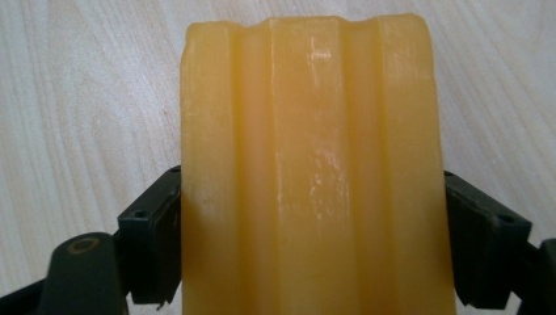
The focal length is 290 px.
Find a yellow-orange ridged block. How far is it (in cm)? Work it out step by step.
Location: (315, 171)
Edges: (183, 168), (441, 164)
Apparent size = √((441 - 183)² + (168 - 164)²) = 258 px
Physical size ≈ 6.3 cm
Distance = focal length × physical size / apparent size = 290 × 6.3 / 258 = 7.1 cm
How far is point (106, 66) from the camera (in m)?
0.111
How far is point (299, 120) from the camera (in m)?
0.079
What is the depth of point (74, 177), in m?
0.107
